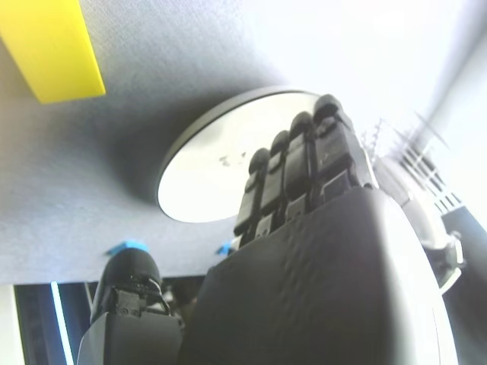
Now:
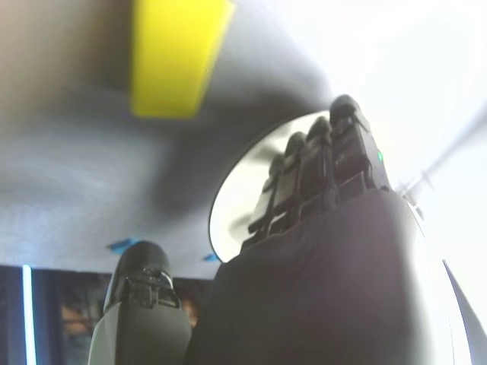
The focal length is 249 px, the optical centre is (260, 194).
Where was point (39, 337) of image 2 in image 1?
[77, 347]
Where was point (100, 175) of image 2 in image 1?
[58, 180]
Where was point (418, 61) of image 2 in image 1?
out of view
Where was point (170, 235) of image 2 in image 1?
[167, 231]
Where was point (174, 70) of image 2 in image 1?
[56, 49]
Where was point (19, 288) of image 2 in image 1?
[50, 306]
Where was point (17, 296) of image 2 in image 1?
[50, 313]
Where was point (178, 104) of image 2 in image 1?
[84, 87]
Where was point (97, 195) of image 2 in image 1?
[66, 201]
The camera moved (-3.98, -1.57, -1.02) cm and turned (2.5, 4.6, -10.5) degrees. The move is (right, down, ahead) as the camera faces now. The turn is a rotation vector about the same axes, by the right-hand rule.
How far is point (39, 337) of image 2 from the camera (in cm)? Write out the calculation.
Match in image 1: (77, 347)
Lens distortion: too large to triangulate
Estimated depth: about 43.9 cm
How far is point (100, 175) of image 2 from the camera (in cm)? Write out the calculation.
Match in image 1: (58, 180)
Lens distortion: small
Without the rotation = (58, 180) rotated by (-2.5, -4.6, 10.5) degrees = (29, 149)
Shift in x = 29 - 100 = -71 px
Pixels from centre = 29 - 260 = -231 px
Depth = (focal length * move right - pixels from centre * move ahead) / shift = (249 * (-3.98) - (-231) * (-1.02)) / (-71) = (-991.02 - 235.62) / (-71) = -1226.64 / (-71) = 17.3 cm
